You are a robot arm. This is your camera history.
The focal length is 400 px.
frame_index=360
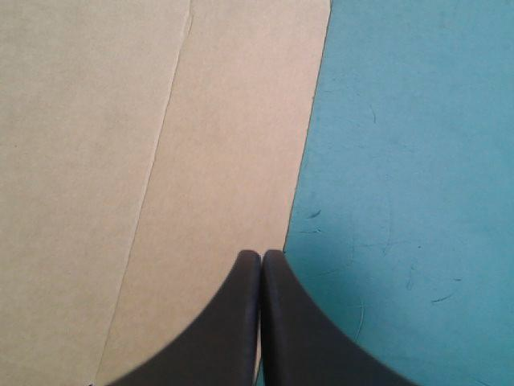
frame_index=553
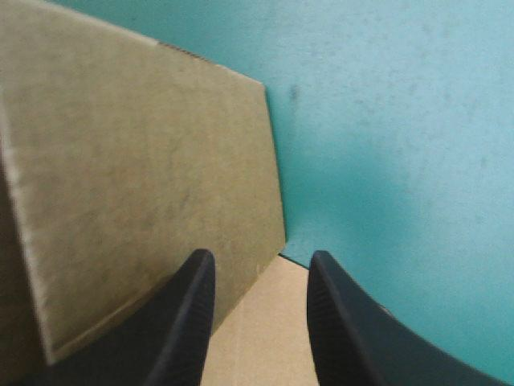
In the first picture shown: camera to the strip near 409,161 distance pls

24.6 cm

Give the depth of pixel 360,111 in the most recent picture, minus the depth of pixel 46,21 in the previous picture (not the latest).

-6.0 cm

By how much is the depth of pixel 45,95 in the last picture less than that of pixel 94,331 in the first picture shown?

16.2 cm

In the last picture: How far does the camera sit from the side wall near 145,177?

11.5 cm

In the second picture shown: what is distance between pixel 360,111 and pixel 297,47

5.5 cm

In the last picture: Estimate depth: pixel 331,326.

9.1 cm

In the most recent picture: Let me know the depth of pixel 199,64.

15.9 cm

